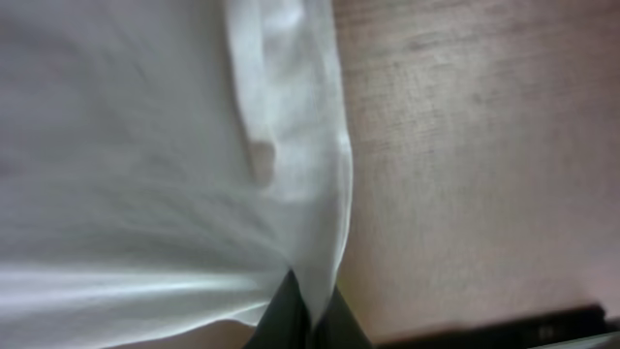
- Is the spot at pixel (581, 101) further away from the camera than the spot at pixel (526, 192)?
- no
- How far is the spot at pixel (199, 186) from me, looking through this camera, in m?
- 0.080m
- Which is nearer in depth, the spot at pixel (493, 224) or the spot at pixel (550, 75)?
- the spot at pixel (550, 75)
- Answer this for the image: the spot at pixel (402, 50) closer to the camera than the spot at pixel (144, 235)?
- yes
